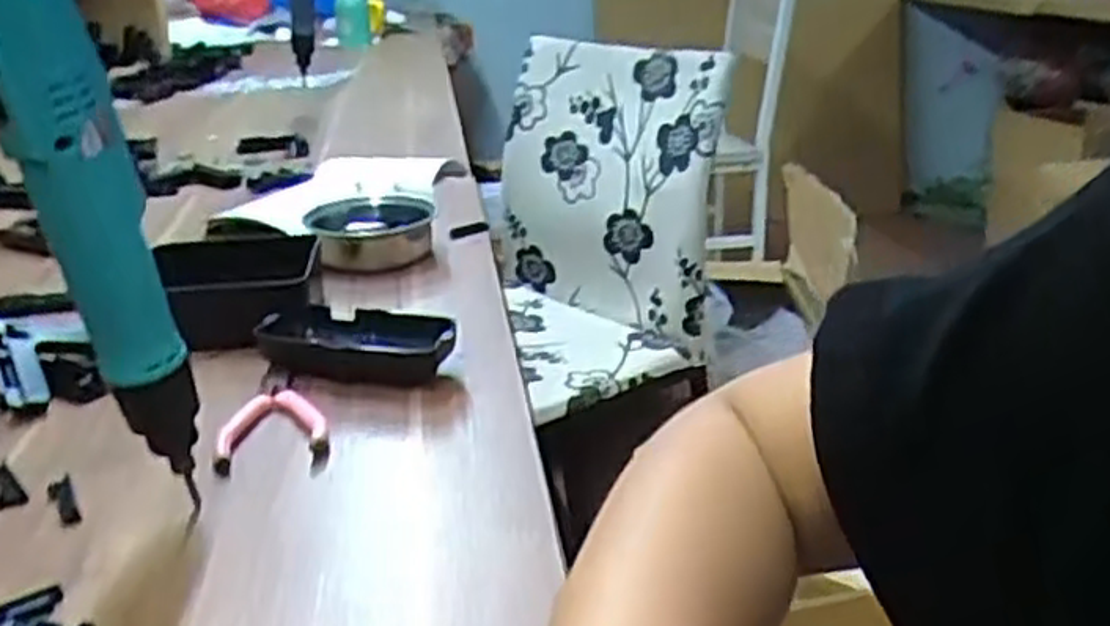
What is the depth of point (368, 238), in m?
0.74
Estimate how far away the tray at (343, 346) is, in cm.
58.0
